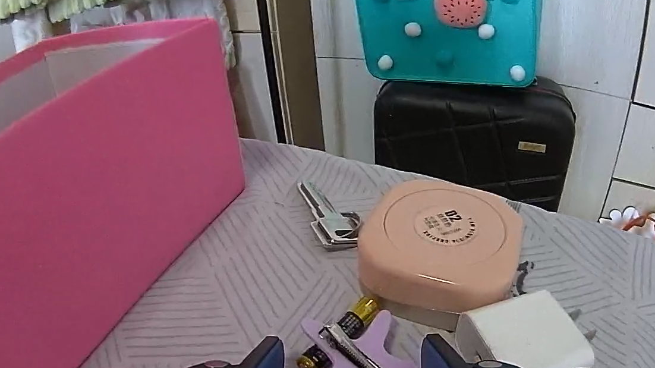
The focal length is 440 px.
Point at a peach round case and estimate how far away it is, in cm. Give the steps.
Location: (437, 249)
Opposite edges: (359, 236), (516, 271)
Size in pixels = √((516 − 359)² + (271 − 236)²) = 161 px
Actual size ≈ 7.1 cm
Distance = focal length × actual size / size in pixels = 440 × 7.1 / 161 = 19.4 cm
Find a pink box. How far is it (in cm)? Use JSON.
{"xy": [41, 195], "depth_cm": 14.3}
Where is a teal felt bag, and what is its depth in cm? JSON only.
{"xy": [434, 21], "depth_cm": 66.4}
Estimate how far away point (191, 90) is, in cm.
21.0
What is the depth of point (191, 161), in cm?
22.6
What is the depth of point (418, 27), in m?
0.679
